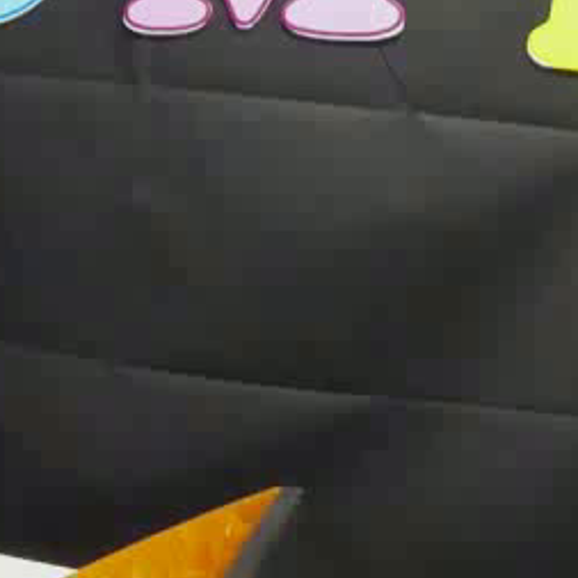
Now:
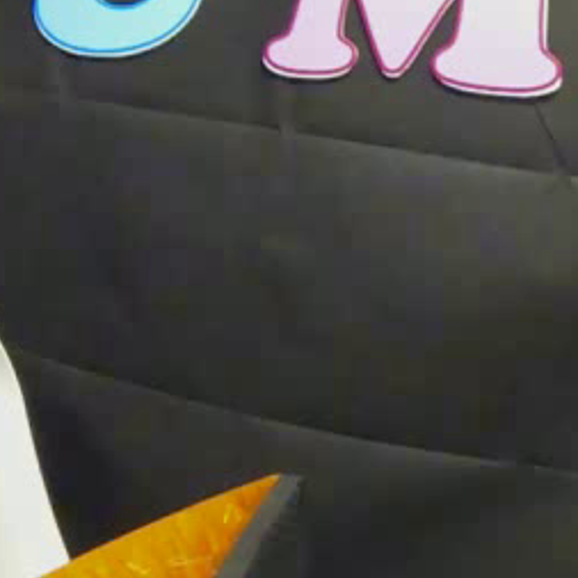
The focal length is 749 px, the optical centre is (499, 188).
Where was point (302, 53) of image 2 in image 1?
[159, 11]
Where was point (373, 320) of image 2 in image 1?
[236, 263]
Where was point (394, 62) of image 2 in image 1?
[245, 15]
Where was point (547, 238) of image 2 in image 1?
[395, 173]
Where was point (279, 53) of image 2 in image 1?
[138, 13]
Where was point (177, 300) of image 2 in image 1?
[50, 257]
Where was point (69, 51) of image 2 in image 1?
out of view
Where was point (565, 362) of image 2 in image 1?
[421, 291]
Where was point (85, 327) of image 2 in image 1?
out of view
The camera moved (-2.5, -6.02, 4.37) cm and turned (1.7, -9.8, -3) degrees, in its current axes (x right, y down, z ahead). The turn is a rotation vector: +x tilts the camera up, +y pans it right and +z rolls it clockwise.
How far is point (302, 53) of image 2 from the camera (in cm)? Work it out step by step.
Match in image 1: (159, 11)
Lens distortion: too large to triangulate
Estimated depth ≈ 91.4 cm
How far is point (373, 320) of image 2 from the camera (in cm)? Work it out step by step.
Match in image 1: (236, 263)
Lens distortion: too large to triangulate
Estimated depth ≈ 84.2 cm
